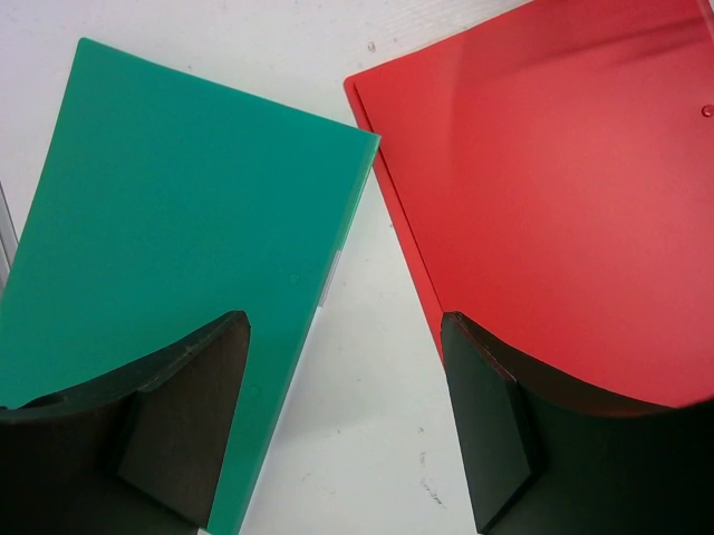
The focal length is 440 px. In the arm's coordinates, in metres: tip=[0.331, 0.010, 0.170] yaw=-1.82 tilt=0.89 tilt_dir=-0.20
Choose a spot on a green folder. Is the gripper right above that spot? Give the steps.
Green folder: pixel (196, 200)
Spot straight below the gripper: (366, 296)
Offset right in the image ≈ -0.122 m
Offset up in the image ≈ 0.071 m
Image right, in the arm's axes = (cos(yaw), sin(yaw)) = (cos(-1.82), sin(-1.82)) = (-0.247, -0.969)
Image up, in the arm's axes = (-sin(yaw), cos(yaw)) = (0.969, -0.247)
Move = offset right × image right + offset up × image up = -0.122 × (-0.247, -0.969) + 0.071 × (0.969, -0.247) = (0.099, 0.101) m
Goal = tip + move = (0.331, 0.010) + (0.099, 0.101) = (0.430, 0.111) m
Length of the move = √(0.099² + 0.101²) = 0.141 m
Lined up (within 0.02 m)? 0.141 ≥ 0.02, so no
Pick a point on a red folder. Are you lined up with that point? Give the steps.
Red folder: pixel (543, 166)
Spot straight below the gripper: (366, 296)
Offset right in the image ≈ 0.124 m
Offset up in the image ≈ 0.091 m
Image right, in the arm's axes = (cos(yaw), sin(yaw)) = (cos(-1.82), sin(-1.82)) = (-0.247, -0.969)
Image up, in the arm's axes = (-sin(yaw), cos(yaw)) = (0.969, -0.247)
Move = offset right × image right + offset up × image up = 0.124 × (-0.247, -0.969) + 0.091 × (0.969, -0.247) = (0.058, -0.143) m
Goal = tip + move = (0.331, 0.010) + (0.058, -0.143) = (0.389, -0.133) m
Length of the move = √(0.058² + (-0.143)²) = 0.154 m
Lined up (within 0.02 m)? 0.154 ≥ 0.02, so no
